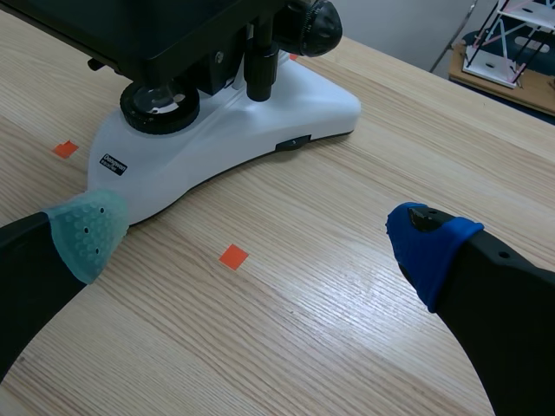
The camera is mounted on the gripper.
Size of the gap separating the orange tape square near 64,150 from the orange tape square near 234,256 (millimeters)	197
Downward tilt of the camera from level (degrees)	58
